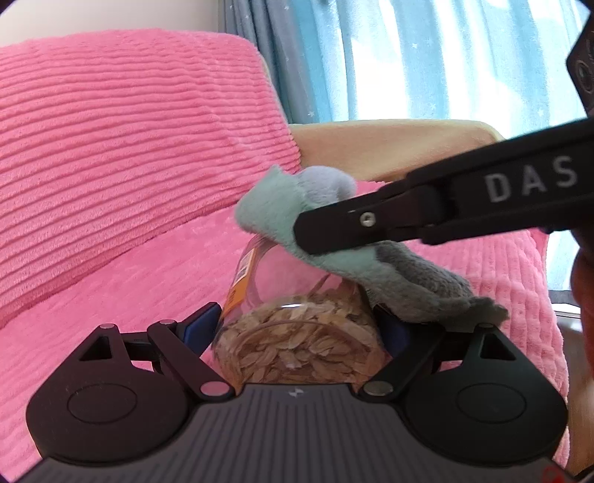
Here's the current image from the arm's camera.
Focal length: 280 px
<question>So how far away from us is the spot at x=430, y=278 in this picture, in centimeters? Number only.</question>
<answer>10.1</answer>
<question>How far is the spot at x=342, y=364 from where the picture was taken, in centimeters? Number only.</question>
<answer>10.4</answer>
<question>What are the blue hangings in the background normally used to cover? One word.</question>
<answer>Windows</answer>
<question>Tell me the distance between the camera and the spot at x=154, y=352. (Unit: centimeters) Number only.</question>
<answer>8.8</answer>
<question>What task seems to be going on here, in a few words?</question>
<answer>Handling a soft cloth item over a jar</answer>
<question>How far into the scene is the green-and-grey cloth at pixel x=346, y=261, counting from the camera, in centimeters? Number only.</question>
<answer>10.3</answer>
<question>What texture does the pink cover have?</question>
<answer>It's a plush fabric with raised parallel ridges, like wide corduroy.</answer>
